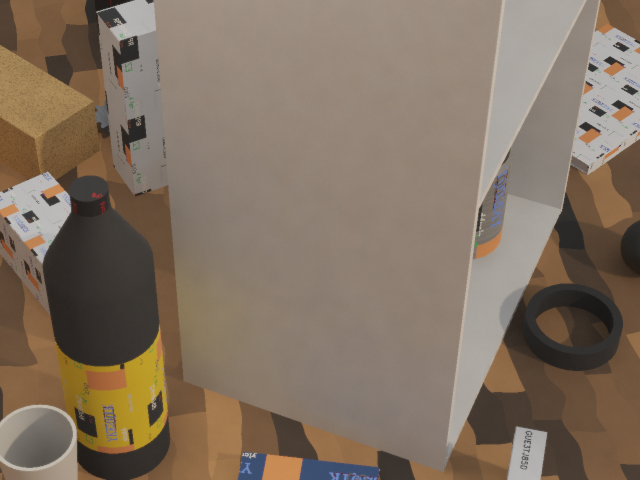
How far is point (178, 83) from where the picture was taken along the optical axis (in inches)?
43.10

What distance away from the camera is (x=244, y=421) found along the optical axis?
1.317 metres

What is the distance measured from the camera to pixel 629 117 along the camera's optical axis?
5.327 ft

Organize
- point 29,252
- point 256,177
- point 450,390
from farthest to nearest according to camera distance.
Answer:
1. point 29,252
2. point 450,390
3. point 256,177

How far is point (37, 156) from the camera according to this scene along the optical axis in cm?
150.9

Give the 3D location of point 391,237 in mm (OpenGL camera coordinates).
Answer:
(56, 2, -1110)

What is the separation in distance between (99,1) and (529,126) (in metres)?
0.564

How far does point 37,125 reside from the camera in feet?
4.945

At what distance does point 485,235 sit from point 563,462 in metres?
0.259

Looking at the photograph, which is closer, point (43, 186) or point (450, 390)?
point (450, 390)

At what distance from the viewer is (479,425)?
4.324 ft

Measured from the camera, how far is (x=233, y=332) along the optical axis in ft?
4.168

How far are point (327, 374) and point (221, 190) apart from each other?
0.679 ft

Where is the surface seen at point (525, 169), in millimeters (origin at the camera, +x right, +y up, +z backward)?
(217, 75, -1504)

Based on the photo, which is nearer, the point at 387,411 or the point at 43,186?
the point at 387,411

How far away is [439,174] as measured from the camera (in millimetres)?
1047

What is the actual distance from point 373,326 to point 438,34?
31.0 cm
